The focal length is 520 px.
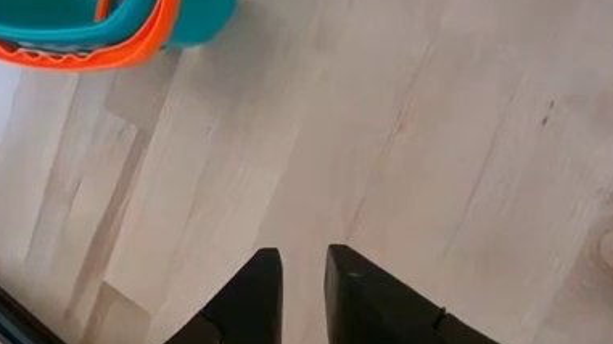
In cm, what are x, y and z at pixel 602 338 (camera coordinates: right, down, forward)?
(12.2, 6.9, 23.0)

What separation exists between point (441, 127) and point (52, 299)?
29.1cm

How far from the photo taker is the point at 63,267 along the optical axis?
354mm

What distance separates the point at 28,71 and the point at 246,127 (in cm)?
20.0

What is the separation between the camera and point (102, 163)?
1.125ft

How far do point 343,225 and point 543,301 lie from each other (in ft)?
0.313

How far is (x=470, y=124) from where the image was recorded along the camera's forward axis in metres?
0.253

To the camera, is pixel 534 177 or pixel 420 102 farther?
pixel 420 102

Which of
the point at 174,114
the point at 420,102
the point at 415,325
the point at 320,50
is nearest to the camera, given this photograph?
the point at 415,325

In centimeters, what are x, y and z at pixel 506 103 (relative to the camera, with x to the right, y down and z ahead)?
(8.9, -3.1, 24.8)

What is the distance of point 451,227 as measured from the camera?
255 mm

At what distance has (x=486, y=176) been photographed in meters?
0.250

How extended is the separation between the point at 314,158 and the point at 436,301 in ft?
0.308

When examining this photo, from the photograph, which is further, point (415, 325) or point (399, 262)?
point (399, 262)

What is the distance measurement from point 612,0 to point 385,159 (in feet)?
0.376

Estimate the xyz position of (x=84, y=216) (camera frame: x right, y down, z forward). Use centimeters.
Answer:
(-15.5, 3.1, 34.7)

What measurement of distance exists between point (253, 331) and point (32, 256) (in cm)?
36.1

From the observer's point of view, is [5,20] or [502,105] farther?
[5,20]

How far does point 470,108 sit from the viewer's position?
0.831ft

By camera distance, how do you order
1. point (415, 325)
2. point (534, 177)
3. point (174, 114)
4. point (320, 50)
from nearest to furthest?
1. point (415, 325)
2. point (534, 177)
3. point (320, 50)
4. point (174, 114)

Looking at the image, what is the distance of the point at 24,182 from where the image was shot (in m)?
0.373

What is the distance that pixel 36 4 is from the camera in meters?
0.305

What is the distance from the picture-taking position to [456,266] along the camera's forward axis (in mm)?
253
